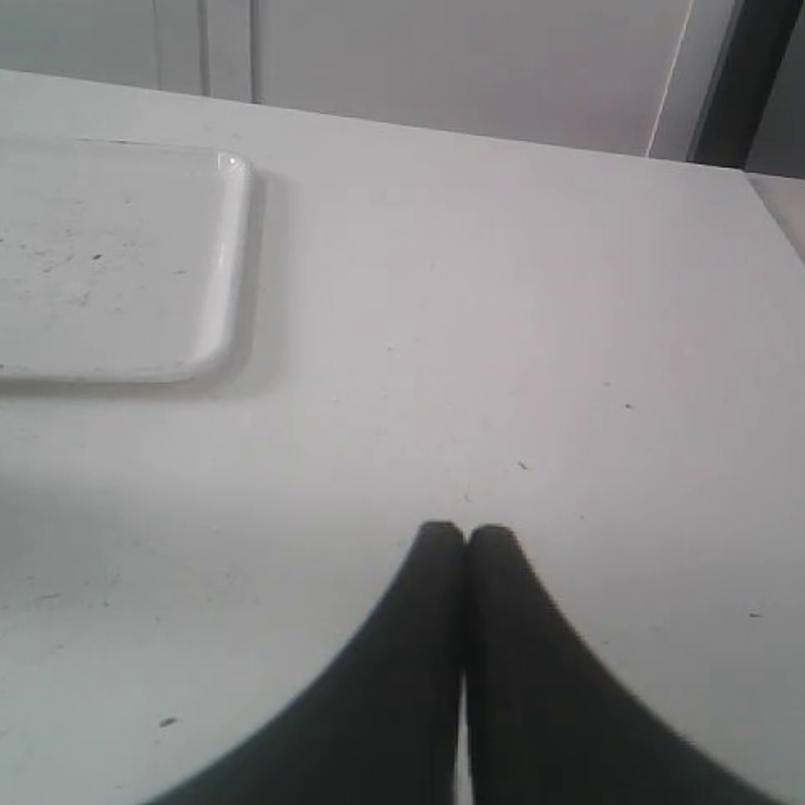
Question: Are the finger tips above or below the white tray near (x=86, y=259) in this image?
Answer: below

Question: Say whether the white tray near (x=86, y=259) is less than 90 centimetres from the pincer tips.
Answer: yes

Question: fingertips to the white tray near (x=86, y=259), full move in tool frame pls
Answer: left by 21.1 centimetres; down by 3.6 centimetres; forward by 36.6 centimetres

